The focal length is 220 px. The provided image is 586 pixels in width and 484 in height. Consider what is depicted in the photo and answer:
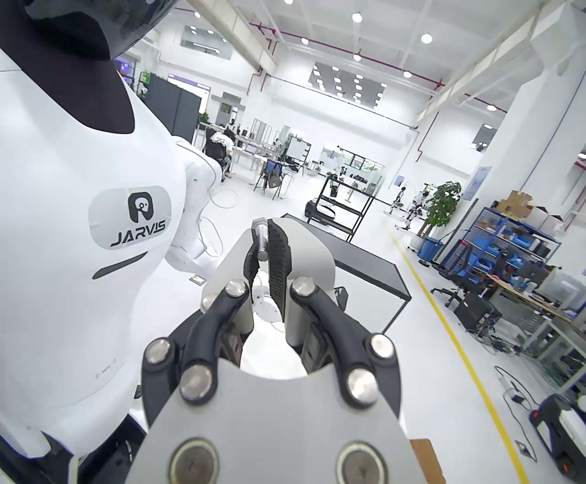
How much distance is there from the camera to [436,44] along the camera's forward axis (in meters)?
4.636

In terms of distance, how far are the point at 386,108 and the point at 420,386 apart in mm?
7316

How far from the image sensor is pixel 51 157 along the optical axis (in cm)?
17.2

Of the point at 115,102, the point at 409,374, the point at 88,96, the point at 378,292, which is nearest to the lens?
the point at 88,96

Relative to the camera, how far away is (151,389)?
0.202ft

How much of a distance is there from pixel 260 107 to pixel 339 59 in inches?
107.84

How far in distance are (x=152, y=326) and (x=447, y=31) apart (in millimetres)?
7073

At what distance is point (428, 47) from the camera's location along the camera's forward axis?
4.825 metres

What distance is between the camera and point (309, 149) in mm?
7012

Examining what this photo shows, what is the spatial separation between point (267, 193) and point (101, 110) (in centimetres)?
501.2

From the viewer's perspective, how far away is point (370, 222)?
621.8 centimetres

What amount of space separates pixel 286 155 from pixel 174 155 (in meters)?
6.526

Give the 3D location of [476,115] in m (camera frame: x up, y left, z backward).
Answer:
(3.392, -5.579, -5.819)

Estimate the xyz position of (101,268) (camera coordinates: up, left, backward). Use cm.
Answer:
(-3.7, 19.4, -23.5)

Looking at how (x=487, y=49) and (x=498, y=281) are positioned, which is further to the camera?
(x=487, y=49)

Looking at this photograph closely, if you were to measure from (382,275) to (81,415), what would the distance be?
108.8 centimetres

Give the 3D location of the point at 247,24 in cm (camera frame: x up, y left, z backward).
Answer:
(560.1, 88.8, -561.6)

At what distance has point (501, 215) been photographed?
3708 millimetres

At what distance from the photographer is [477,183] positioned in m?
4.283

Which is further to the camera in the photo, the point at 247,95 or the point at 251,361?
the point at 247,95

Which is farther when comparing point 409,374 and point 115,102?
point 409,374

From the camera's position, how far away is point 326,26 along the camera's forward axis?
5.484 metres

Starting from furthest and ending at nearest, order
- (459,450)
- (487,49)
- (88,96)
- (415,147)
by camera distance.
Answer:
(415,147) → (487,49) → (459,450) → (88,96)
